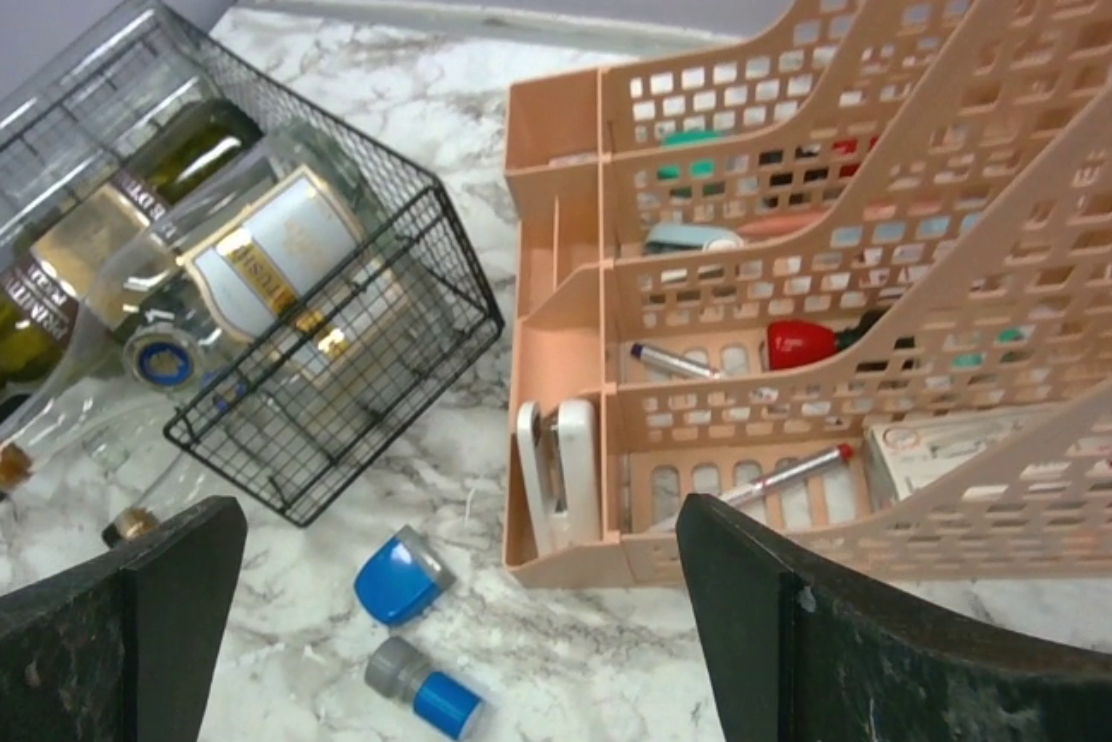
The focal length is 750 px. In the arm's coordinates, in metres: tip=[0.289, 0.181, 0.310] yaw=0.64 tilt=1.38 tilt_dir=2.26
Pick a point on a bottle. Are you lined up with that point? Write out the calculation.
Bottle: at (7, 347)
Where the gripper would land if lowered vertically: (623, 707)
Gap right in the picture ≈ -0.309 m
Gap up in the picture ≈ 0.181 m
Picture right, in the arm's axes = (cos(yaw), sin(yaw)) = (cos(0.64), sin(0.64)) = (0.802, 0.597)
Picture up, in the arm's axes = (-sin(yaw), cos(yaw)) = (-0.597, 0.802)
Move = gap right · picture right + gap up · picture up = -0.309 · (0.802, 0.597) + 0.181 · (-0.597, 0.802) = (-0.356, -0.039) m
New position = tip + move = (0.289, 0.181) + (-0.356, -0.039) = (-0.067, 0.142) m
Distance to move = √((-0.356)² + (-0.039)²) = 0.358 m
Lined up (within 0.02 m)? 0.358 ≥ 0.02, so no
